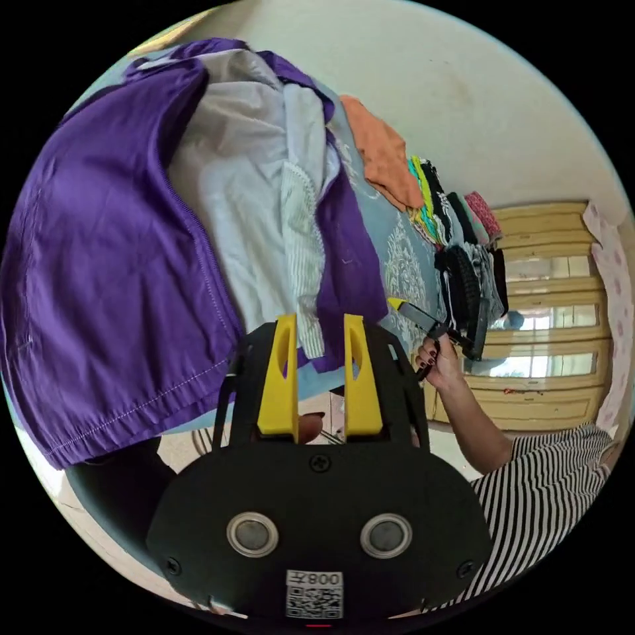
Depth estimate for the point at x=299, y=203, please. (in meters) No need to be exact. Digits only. 0.20
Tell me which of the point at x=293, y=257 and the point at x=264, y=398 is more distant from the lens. point at x=293, y=257
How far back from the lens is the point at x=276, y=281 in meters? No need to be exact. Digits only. 0.21
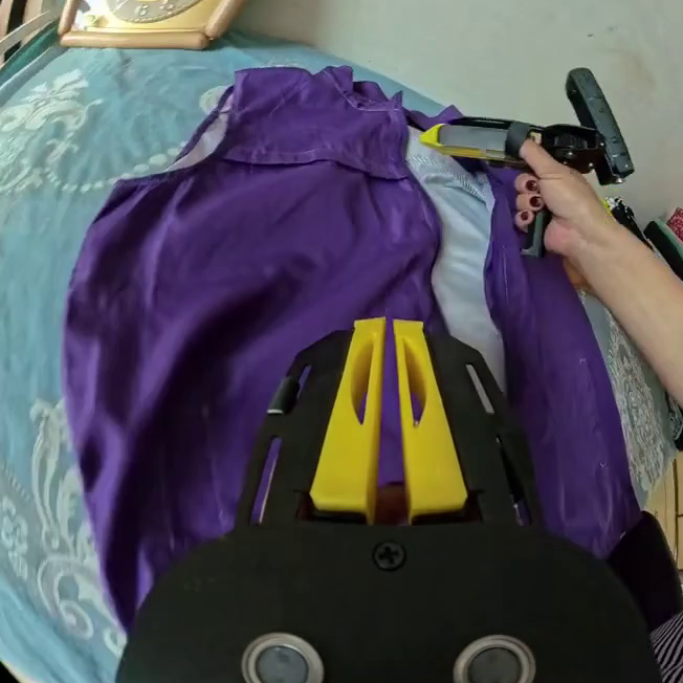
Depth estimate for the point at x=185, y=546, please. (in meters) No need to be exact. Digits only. 0.15
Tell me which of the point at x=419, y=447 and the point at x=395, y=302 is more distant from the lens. point at x=395, y=302
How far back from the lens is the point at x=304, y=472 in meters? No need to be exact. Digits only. 0.07
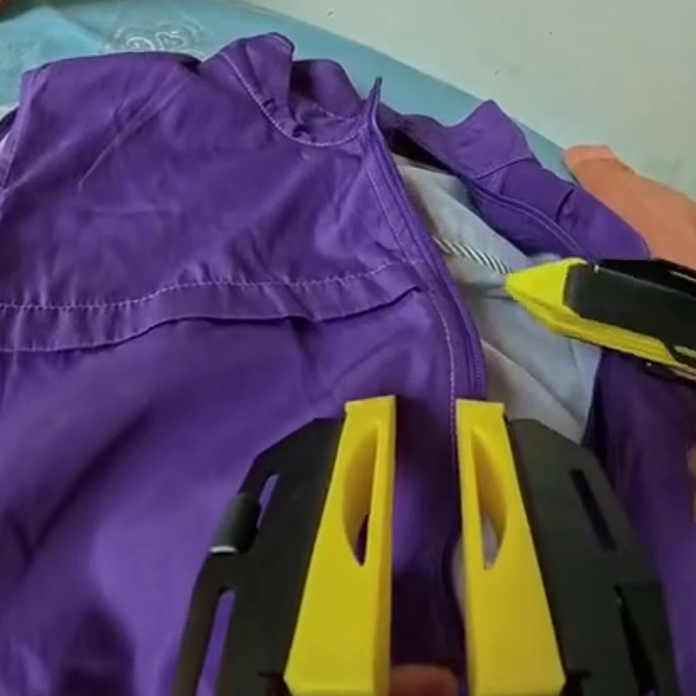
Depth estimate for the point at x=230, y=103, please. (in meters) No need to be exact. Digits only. 0.28
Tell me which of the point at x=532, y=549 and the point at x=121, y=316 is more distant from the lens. point at x=121, y=316
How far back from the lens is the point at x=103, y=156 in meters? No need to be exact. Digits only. 0.24
